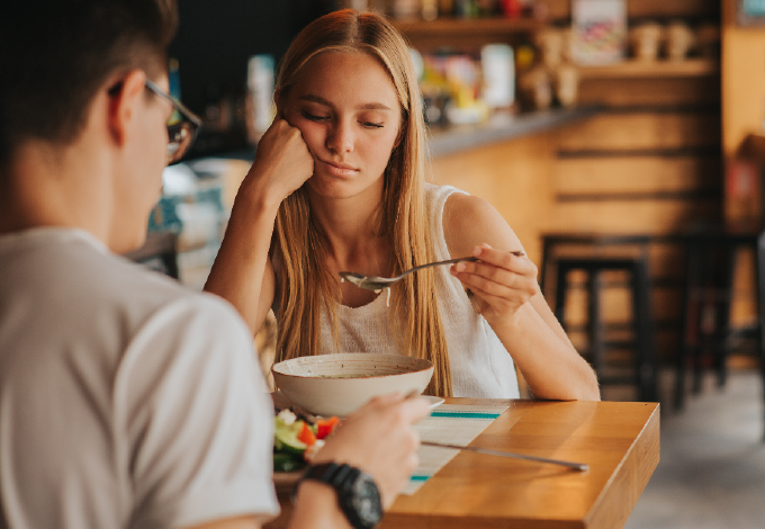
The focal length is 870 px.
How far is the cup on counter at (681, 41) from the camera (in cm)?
579.3
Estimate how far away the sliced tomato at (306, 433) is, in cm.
113.4
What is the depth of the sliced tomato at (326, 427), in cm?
117.8
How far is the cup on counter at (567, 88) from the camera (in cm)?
558.6
